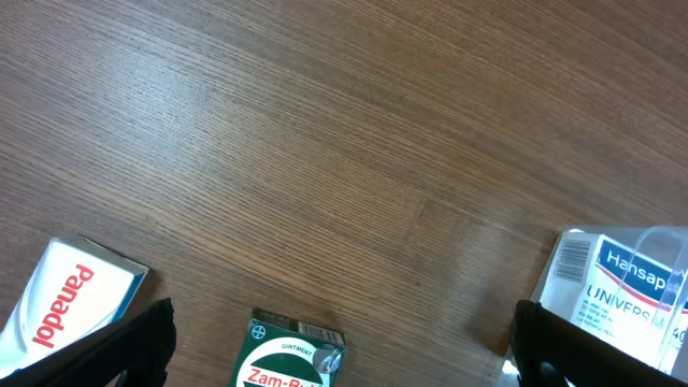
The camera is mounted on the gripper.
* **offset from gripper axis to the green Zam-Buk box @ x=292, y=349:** left 3.1cm, down 10.4cm
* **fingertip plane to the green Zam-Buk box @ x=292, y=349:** 7.6cm
